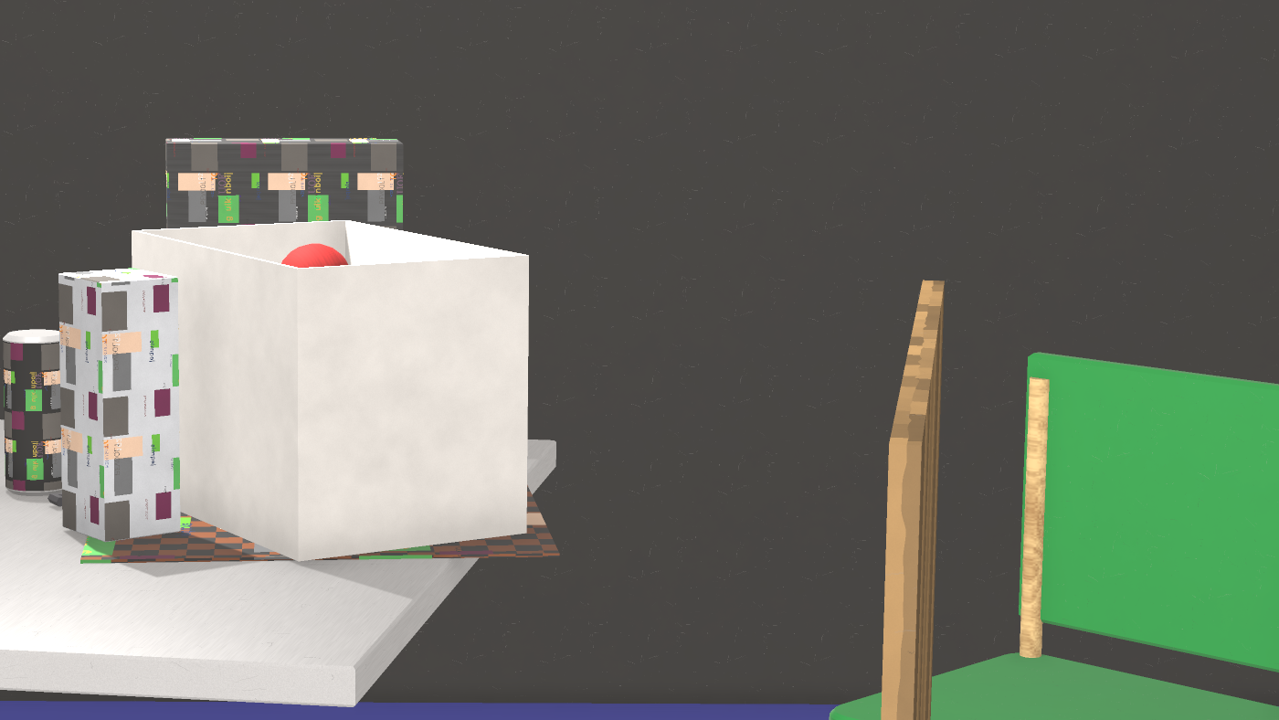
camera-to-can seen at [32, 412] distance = 2.3 m
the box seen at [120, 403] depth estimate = 2.1 m
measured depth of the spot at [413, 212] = 4.8 m
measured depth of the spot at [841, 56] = 4.8 m
